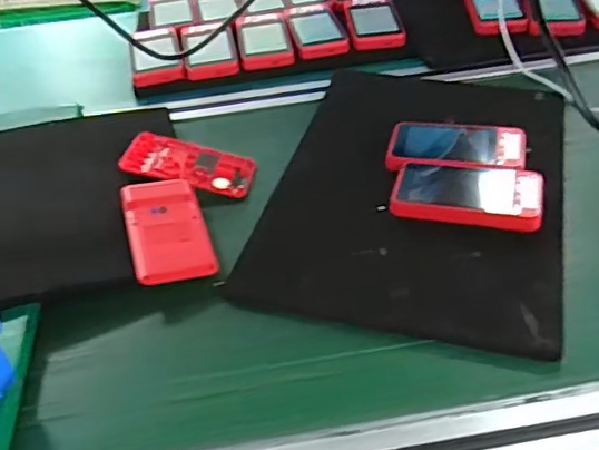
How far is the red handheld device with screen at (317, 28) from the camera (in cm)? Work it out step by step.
Edges: (312, 4), (325, 57)
Physical size ≈ 7.0 cm
Apparent size = √((325 − 312)² + (57 − 4)²) = 55 px
Focal length ≈ 630 px
Depth = focal length × physical size ÷ apparent size = 630 × 7.0 ÷ 55 = 80.2 cm
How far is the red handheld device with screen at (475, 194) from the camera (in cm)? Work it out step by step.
Edges: (393, 185), (543, 203)
Physical size ≈ 12.8 cm
Apparent size = √((543 − 393)² + (203 − 185)²) = 151 px
Depth = focal length × physical size ÷ apparent size = 630 × 12.8 ÷ 151 = 53.4 cm
